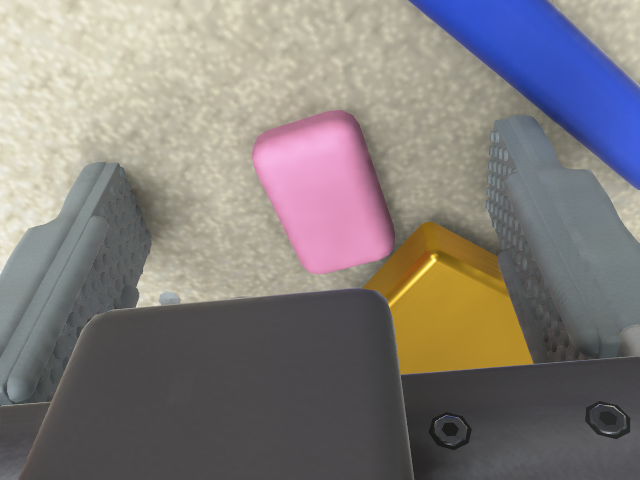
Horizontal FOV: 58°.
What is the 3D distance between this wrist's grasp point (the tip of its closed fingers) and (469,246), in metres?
0.049

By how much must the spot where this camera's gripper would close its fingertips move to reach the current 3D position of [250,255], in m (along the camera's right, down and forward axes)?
(-0.017, 0.021, 0.012)

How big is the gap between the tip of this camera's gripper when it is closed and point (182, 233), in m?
0.040

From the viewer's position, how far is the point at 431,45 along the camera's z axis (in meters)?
0.129

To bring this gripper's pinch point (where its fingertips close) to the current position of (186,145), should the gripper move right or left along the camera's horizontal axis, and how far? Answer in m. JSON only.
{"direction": "left", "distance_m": 0.031}

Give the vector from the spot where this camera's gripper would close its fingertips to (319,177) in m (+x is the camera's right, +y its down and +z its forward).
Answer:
(0.003, 0.002, -0.017)

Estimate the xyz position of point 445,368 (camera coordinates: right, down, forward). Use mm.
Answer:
(39, 40, 180)

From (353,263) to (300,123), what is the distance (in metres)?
0.042

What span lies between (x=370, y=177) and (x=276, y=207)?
25 millimetres

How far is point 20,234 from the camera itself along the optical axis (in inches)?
6.48

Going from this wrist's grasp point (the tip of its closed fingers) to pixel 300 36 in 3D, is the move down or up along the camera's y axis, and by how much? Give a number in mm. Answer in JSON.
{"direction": "up", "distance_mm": 29}

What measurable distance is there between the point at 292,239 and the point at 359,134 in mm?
34

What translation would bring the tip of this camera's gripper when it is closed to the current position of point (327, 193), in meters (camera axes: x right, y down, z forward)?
(0.005, 0.005, -0.014)

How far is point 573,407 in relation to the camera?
0.067 m

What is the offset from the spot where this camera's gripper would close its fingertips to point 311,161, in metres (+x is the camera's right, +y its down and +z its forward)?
(0.001, -0.002, -0.020)

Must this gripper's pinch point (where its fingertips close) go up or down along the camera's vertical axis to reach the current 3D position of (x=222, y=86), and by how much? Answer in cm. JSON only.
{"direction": "up", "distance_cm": 1.9}

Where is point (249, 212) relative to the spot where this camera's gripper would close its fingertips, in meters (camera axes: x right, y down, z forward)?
(-0.017, 0.009, 0.002)

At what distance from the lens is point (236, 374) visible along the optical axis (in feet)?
0.164

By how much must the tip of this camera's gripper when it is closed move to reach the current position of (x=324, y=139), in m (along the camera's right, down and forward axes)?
(0.004, -0.007, -0.022)

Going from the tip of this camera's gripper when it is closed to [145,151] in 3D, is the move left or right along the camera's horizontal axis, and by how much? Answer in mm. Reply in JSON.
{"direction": "left", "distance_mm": 42}
